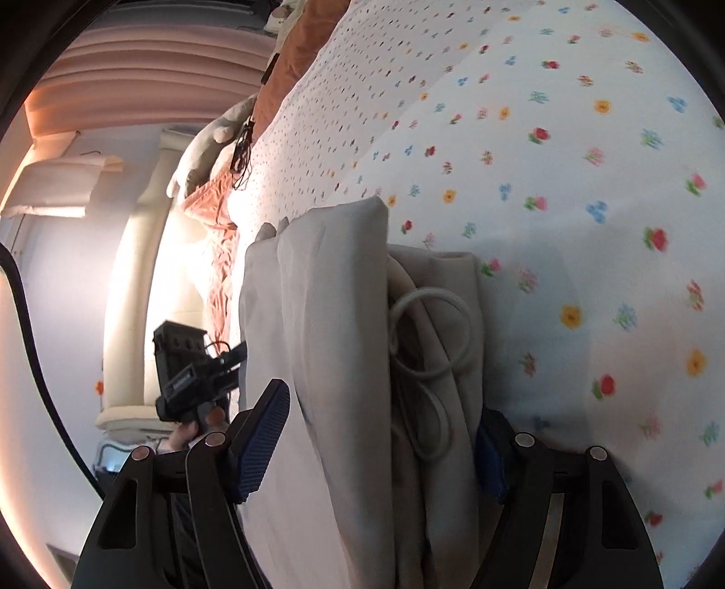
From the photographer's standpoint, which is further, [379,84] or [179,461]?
[379,84]

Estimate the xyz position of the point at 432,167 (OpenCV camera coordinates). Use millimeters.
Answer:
(30, -65, 112)

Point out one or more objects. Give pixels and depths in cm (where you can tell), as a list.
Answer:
- garment (335, 317)
- looped drawstring (431, 326): 8.3 cm

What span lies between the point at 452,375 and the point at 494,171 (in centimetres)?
7.2

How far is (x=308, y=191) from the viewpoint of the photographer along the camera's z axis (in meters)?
0.27

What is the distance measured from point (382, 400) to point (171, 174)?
191.0 cm

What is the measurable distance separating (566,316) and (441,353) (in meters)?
0.04

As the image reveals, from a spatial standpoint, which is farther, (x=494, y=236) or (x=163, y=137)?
(x=163, y=137)

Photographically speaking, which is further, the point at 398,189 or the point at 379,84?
the point at 379,84

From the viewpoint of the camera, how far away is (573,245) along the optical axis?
0.06 m

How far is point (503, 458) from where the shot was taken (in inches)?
2.43

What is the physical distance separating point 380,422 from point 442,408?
0.063 ft

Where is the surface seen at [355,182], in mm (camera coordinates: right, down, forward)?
(-8, -89, 176)

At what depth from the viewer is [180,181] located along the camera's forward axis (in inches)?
37.28

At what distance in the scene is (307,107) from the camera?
0.38m

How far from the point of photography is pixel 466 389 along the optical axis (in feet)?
0.26

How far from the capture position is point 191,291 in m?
1.20

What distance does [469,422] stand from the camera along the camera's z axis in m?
0.08
